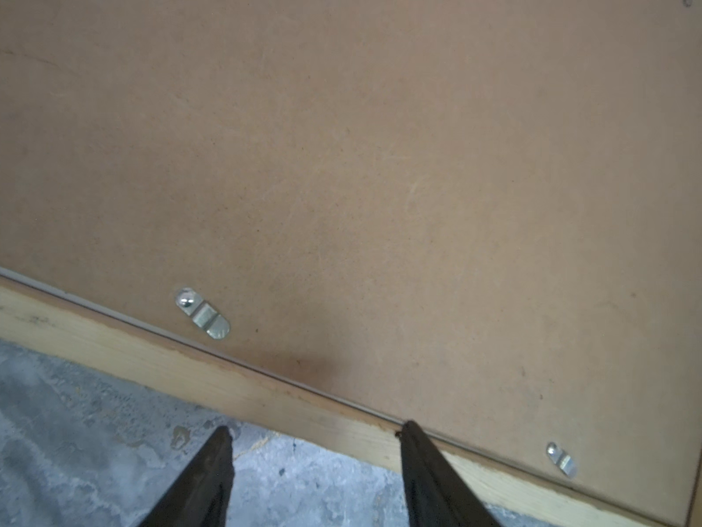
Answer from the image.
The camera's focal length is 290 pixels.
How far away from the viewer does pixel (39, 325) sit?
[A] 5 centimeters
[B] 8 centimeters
B

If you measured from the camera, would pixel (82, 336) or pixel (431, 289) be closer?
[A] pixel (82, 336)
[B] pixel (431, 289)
A

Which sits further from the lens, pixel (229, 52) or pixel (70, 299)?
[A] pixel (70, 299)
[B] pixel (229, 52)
B

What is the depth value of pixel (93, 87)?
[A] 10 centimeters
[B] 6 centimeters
A

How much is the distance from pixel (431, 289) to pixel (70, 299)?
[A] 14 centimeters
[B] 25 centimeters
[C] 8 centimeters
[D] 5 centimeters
A

